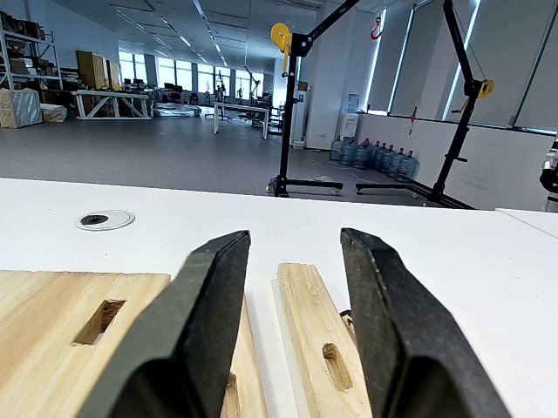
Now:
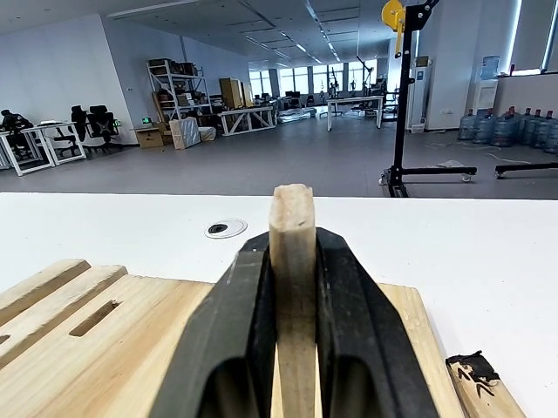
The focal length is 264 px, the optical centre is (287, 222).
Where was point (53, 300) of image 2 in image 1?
out of view
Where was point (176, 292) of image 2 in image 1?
[55, 284]
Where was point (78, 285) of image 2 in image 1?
out of view
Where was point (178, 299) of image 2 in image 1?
[56, 292]
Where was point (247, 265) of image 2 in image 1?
moved
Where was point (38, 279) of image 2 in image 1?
out of view
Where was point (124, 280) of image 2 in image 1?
out of view
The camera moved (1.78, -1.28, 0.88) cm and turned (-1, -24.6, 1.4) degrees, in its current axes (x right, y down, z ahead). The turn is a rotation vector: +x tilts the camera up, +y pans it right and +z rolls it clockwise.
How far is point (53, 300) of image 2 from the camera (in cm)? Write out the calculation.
Match in image 1: out of view, so can't triangulate
Depth by eye ≈ 17.6 cm
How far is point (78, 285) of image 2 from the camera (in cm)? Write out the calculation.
Match in image 1: out of view, so can't triangulate
Depth by eye ≈ 18.8 cm
